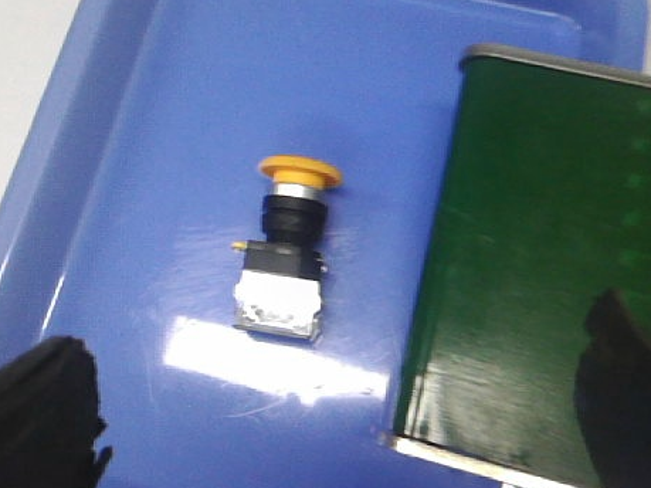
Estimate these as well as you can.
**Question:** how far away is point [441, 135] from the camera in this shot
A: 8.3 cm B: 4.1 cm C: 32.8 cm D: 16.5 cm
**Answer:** C

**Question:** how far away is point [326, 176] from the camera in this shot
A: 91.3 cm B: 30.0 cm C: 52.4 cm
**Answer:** B

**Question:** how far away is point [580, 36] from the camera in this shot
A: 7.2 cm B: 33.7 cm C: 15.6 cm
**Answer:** B

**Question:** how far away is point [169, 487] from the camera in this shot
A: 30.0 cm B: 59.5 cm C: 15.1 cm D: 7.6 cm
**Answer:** A

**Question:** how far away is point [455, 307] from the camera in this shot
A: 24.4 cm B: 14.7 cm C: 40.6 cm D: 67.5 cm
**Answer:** A

